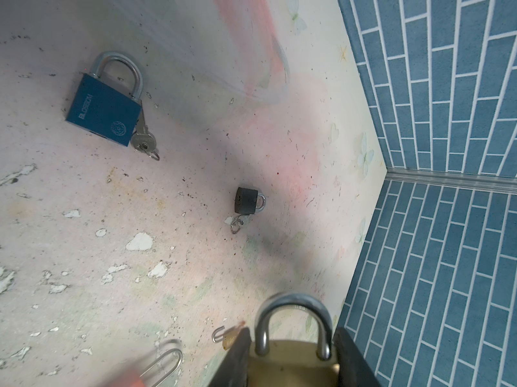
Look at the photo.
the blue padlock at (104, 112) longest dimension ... 65 millimetres
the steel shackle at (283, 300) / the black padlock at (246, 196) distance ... 216 millimetres
